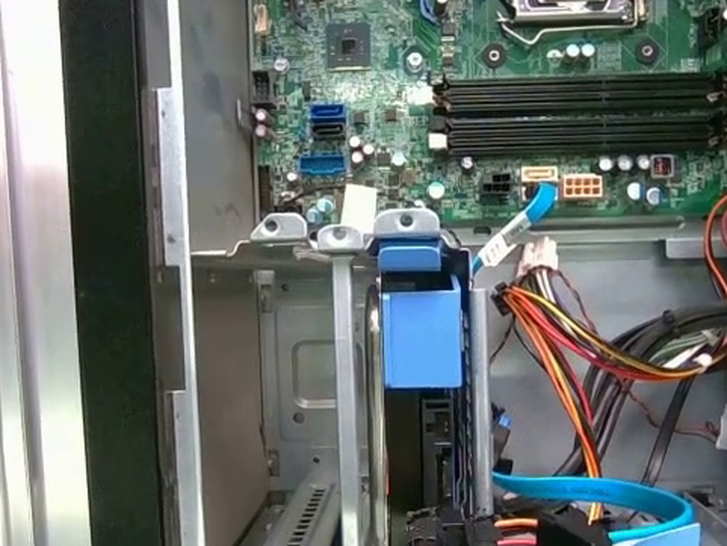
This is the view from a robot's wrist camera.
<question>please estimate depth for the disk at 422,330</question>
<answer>~6.4 in</answer>
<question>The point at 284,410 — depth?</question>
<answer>~12.7 in</answer>
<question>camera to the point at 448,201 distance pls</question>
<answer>~12.0 in</answer>
